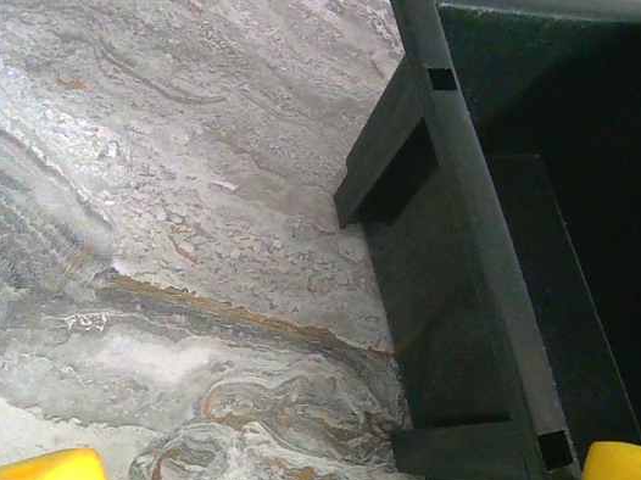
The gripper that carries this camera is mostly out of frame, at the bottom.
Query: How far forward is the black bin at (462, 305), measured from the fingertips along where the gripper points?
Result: 0.05 m
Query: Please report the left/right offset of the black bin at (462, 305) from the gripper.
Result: Right 0.03 m
